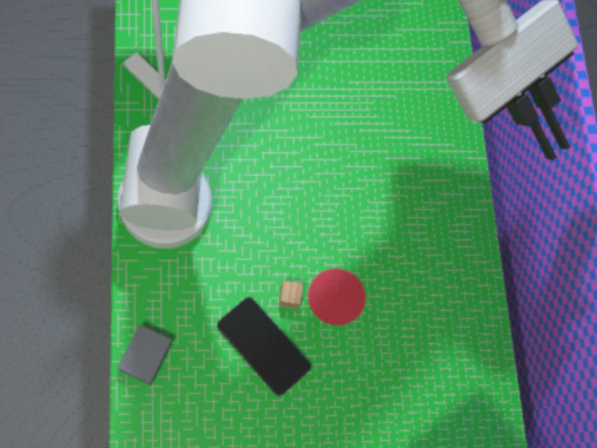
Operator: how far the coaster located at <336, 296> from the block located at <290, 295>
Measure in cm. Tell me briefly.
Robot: That's roughly 8.0 cm.
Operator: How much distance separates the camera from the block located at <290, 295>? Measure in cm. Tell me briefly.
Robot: The depth is 110.6 cm.
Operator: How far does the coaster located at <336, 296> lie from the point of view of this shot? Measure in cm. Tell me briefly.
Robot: About 114.5 cm from the camera.
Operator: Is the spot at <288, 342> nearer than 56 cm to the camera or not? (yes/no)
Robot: No.
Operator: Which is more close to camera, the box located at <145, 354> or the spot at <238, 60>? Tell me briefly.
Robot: The spot at <238, 60>, it seems.
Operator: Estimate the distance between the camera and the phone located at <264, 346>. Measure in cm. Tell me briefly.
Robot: Close to 110.1 cm.
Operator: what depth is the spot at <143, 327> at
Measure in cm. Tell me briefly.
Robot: Depth: 106.9 cm.
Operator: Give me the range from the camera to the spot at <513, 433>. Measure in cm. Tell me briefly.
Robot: That's 111.7 cm.
